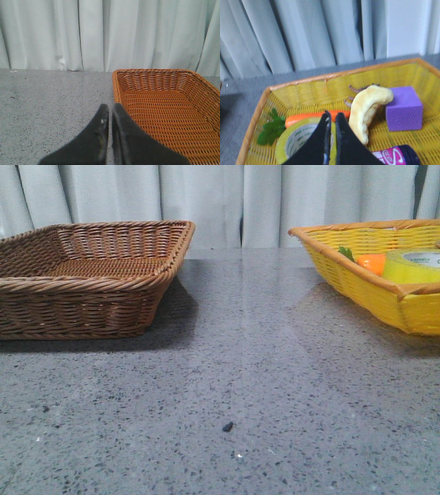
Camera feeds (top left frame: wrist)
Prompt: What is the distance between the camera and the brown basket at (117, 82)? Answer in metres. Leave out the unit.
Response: 0.411

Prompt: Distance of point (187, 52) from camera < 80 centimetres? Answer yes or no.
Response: Yes.

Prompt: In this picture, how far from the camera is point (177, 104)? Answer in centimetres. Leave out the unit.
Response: 42.7

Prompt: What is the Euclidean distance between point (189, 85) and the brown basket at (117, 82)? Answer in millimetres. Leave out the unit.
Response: 212

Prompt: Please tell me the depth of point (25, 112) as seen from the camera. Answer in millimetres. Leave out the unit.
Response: 399

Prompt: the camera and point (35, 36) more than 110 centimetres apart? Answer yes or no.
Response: No.

